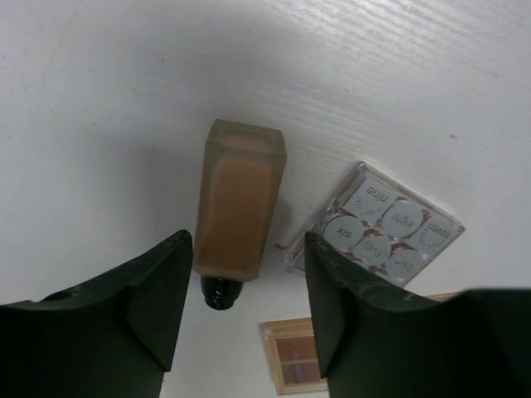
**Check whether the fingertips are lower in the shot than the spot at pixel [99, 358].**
No.

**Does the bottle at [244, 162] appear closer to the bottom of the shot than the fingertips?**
No.

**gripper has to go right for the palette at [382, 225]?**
Yes.

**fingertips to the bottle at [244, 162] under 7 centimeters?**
Yes.

